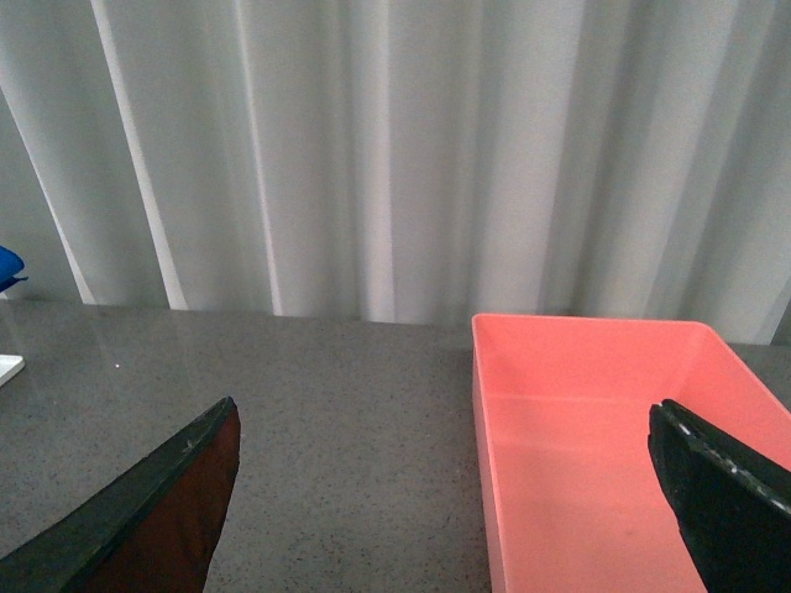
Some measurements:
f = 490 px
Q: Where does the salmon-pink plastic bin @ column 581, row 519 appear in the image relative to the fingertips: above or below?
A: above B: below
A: B
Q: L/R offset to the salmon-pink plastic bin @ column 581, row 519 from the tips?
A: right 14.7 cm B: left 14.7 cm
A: A
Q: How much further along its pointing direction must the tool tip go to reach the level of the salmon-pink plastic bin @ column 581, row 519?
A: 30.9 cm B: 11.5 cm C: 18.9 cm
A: C
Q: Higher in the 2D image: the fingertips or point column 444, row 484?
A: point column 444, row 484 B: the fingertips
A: B
